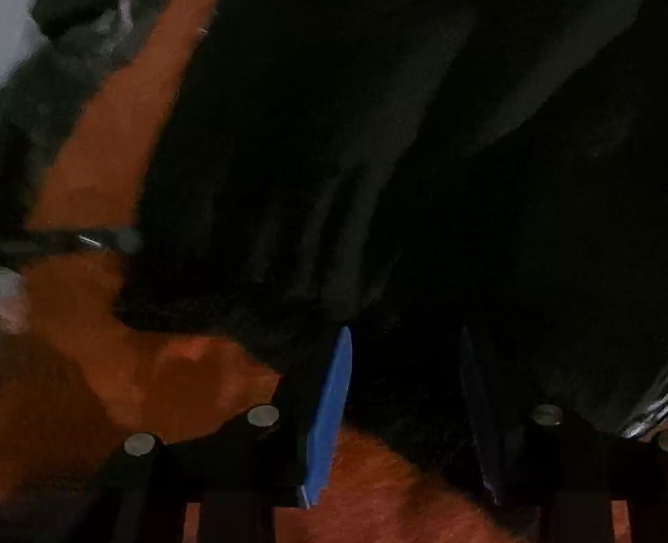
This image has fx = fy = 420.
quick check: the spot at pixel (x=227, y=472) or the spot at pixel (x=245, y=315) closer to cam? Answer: The spot at pixel (x=227, y=472)
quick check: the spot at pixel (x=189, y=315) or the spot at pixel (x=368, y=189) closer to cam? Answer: The spot at pixel (x=368, y=189)
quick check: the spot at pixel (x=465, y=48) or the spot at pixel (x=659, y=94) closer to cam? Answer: The spot at pixel (x=659, y=94)
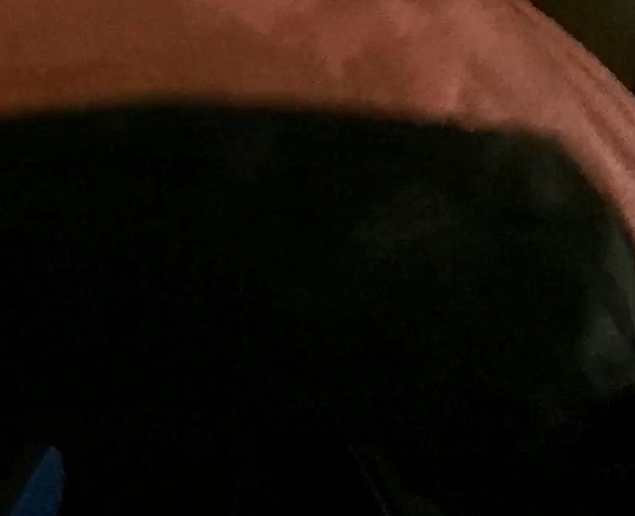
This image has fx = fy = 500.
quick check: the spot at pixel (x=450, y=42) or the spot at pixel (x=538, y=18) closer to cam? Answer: The spot at pixel (x=450, y=42)
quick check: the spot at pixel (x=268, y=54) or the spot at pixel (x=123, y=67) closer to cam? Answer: The spot at pixel (x=123, y=67)
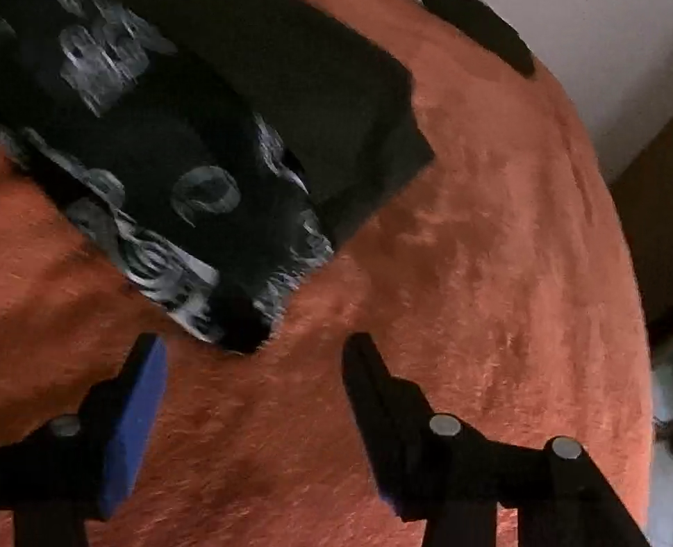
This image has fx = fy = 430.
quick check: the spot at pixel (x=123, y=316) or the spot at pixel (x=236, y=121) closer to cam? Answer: The spot at pixel (x=123, y=316)
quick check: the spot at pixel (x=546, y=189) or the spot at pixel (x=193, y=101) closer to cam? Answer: The spot at pixel (x=193, y=101)
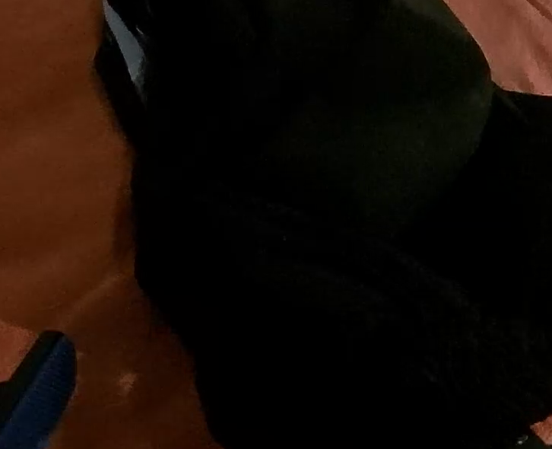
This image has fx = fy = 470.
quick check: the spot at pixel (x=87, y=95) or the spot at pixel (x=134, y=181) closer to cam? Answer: The spot at pixel (x=134, y=181)
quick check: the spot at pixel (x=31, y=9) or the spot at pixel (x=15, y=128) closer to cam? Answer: The spot at pixel (x=15, y=128)
